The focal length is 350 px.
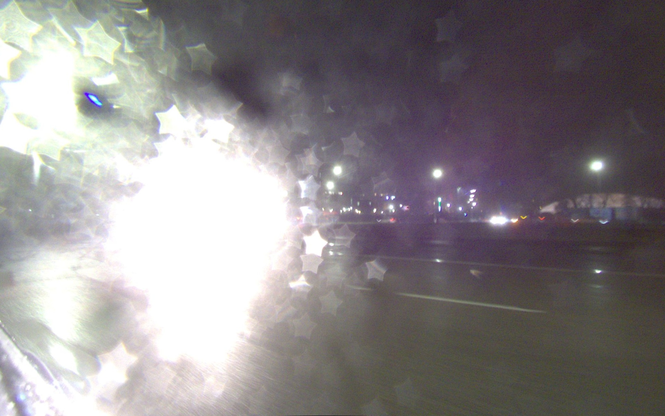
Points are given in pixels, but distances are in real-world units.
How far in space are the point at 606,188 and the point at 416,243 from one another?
7966 cm

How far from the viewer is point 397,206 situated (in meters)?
78.6

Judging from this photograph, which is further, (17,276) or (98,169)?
(98,169)

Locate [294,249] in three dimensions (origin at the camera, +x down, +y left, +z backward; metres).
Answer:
(1.75, 1.38, -14.46)

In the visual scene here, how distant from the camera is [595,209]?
6222cm

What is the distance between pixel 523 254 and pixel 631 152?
14191 millimetres

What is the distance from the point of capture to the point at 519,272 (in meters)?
8.07

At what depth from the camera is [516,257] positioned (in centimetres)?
1074

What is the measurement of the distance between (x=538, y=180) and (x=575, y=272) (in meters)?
23.9

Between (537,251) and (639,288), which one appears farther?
(537,251)

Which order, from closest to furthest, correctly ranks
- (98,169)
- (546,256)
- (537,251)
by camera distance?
(546,256) → (537,251) → (98,169)

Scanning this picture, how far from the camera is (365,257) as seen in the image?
11275mm

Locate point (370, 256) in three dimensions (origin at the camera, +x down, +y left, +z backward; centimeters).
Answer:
(161, -146, -1163)

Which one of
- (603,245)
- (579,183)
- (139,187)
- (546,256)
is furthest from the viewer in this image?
(579,183)

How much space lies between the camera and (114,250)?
16.0 m

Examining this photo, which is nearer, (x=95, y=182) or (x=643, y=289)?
(x=643, y=289)

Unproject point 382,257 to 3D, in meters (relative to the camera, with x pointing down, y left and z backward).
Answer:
(1.60, -1.78, -11.25)

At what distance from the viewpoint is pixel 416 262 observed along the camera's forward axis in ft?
32.8

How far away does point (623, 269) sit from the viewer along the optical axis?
831 centimetres

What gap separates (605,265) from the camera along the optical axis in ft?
29.5

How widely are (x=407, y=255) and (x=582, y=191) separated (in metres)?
77.3

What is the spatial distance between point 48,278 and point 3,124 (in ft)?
67.3

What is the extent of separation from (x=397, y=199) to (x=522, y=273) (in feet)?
234
